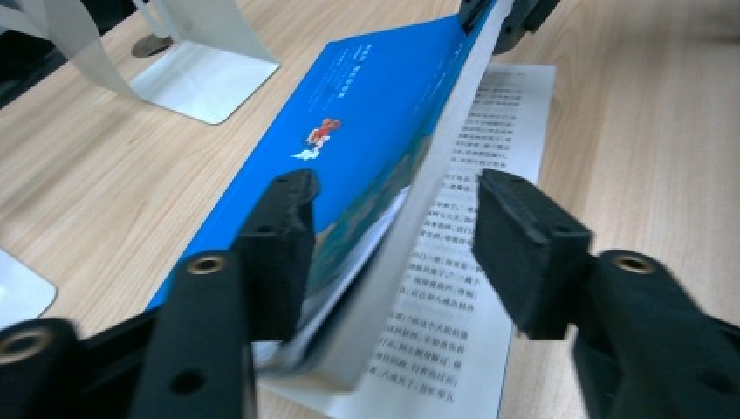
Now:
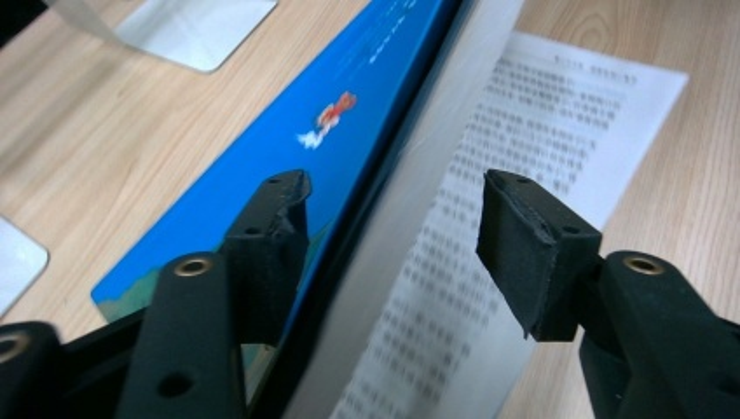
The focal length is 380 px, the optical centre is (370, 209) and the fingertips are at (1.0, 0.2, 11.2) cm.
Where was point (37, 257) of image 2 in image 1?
[44, 292]
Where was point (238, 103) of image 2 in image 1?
[243, 152]
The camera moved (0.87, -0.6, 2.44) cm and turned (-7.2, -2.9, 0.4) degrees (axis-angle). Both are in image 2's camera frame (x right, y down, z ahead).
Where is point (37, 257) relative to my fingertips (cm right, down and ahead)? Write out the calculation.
Match in image 1: (44, 292)
Lens distortion: small
With the camera's turn undone = (44, 292) rotated by (7.2, 2.9, -0.4) degrees = (82, 243)
Disparity in x = 82 − 37 = 45 px
Pixels from centre = 82 − 370 = -288 px
Depth = (focal length × move right − pixels from centre × move ahead) ÷ disparity = (380 × 0.87 − (-288) × 2.44) ÷ 45 = (330.6 − (-702.72)) ÷ 45 = 1033.32 ÷ 45 = 23.0 cm
Right of the camera ≈ -20.4 cm
Down from the camera ≈ 2.9 cm
From the fingertips = (right, down, depth) − fingertips = (-20.4, 2.9, 23.0) − (1.0, 0.2, 11.2) = (-21.4, 2.7, 11.8) cm
If I closed now, would that point be between the fingertips? no
